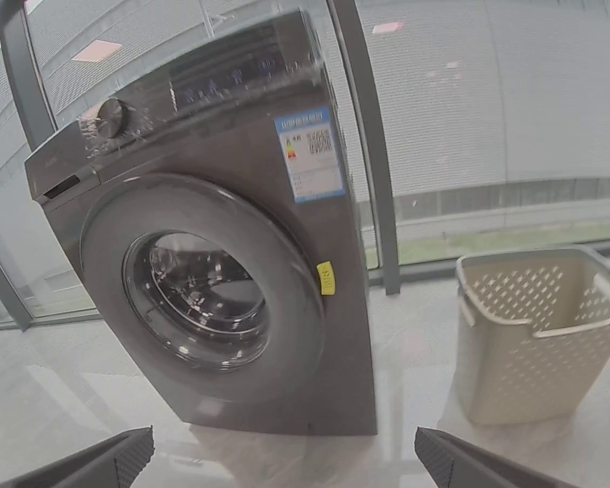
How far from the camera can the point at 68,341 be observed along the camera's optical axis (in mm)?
1370

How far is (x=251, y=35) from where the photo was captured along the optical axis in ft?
0.987

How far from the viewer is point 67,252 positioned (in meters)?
0.481

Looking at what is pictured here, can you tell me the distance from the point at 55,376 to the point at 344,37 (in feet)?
6.553

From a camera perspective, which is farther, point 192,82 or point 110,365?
point 110,365

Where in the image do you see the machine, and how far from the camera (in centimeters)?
[212,296], 56.5 centimeters

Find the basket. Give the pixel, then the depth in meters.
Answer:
[535,335], 0.407 meters

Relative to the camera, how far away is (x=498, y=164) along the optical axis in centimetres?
98.8

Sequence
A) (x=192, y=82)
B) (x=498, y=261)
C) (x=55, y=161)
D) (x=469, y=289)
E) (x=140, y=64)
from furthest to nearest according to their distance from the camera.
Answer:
1. (x=140, y=64)
2. (x=498, y=261)
3. (x=469, y=289)
4. (x=55, y=161)
5. (x=192, y=82)

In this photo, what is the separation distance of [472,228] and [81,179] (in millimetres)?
1296

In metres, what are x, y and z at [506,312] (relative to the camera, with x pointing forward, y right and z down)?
(0.662, 0.549, 0.165)

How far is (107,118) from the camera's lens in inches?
13.63

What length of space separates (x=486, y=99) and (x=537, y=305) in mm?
732

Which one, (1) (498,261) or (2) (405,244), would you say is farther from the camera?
(2) (405,244)

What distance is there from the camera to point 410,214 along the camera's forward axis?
111.5 centimetres

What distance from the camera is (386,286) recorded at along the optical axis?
3.734ft

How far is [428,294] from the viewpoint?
1.091 metres

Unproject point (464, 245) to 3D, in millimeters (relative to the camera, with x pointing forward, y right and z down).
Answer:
(1142, 688, -12)

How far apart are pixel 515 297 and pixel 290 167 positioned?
67.6 cm
